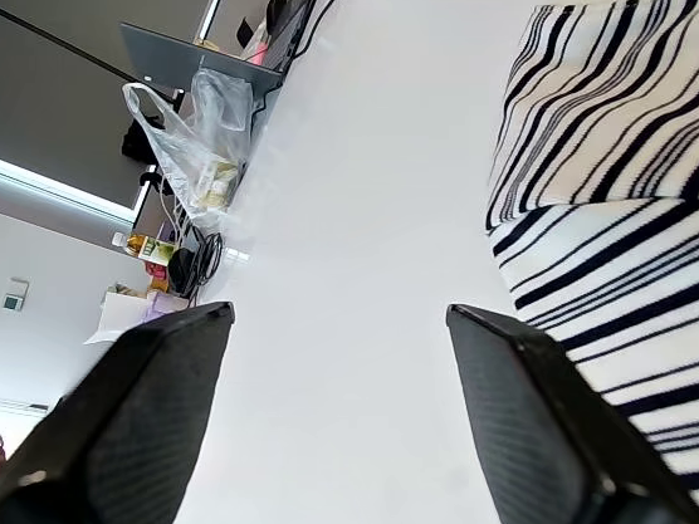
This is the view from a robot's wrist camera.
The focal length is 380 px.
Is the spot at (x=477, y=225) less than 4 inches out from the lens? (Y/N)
N
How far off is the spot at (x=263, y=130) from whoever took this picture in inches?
29.1 inches
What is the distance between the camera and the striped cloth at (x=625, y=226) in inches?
4.6 inches
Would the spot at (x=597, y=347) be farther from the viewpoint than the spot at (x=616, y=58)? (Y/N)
N
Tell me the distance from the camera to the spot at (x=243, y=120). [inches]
27.8 inches
